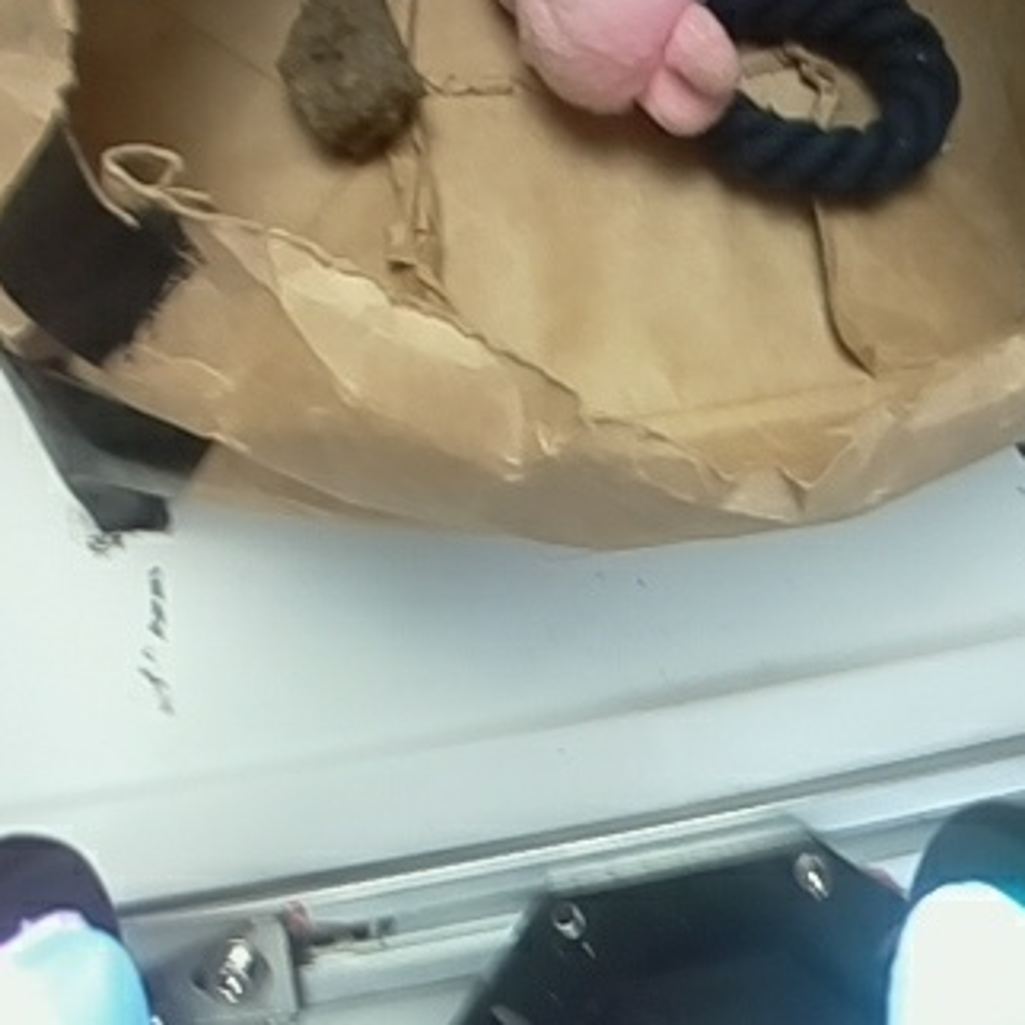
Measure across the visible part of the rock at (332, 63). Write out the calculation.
Physical size: about 2.9 cm
Edges: (284, 85), (398, 35)
Size in the image = sqrt((398 - 284)^2 + (85 - 35)^2) = 124 px
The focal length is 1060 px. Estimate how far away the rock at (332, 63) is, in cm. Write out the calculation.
Distance = focal length * physical size / size in the image = 1060 * 2.9 / 124 = 24.8 cm
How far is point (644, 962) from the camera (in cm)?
24.6
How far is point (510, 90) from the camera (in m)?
0.27
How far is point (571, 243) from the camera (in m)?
0.27
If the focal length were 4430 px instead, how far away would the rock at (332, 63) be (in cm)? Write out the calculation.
Distance = focal length * physical size / size in the image = 4430 * 2.9 / 124 = 103.6 cm
